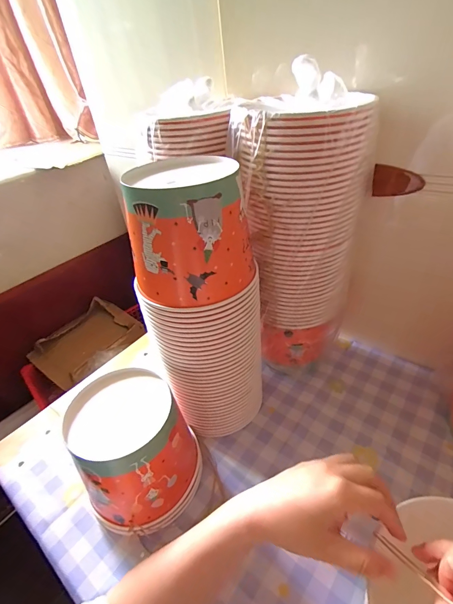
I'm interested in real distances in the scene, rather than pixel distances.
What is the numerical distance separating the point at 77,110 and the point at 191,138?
3.987 feet

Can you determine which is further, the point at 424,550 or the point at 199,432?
the point at 199,432

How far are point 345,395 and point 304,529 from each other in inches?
13.52

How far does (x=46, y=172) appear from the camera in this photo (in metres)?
0.93

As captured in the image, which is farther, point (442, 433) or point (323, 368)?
point (323, 368)

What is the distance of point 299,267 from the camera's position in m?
0.44

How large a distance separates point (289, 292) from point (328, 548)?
0.996 ft

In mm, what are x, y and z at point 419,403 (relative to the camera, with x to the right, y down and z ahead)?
(326, 171, 539)

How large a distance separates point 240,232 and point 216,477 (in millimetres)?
352

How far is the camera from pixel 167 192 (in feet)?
1.00

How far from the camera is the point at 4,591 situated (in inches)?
39.90

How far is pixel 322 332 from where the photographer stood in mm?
541

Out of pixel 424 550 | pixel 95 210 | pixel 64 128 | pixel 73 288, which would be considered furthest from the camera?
pixel 64 128

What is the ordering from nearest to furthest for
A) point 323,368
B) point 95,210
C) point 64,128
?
1. point 323,368
2. point 95,210
3. point 64,128

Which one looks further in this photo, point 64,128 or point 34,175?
point 64,128

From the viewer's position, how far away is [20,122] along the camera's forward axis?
146.9cm

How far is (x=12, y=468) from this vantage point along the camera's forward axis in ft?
1.63

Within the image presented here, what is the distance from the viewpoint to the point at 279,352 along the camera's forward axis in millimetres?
562

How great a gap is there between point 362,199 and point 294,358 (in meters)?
0.28

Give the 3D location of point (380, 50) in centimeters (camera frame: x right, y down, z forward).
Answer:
(37.9, -62.0, 78.9)

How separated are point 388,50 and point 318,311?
2.423ft

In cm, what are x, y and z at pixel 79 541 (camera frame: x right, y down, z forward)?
(-19.1, 31.2, 41.7)

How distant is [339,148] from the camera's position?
350mm
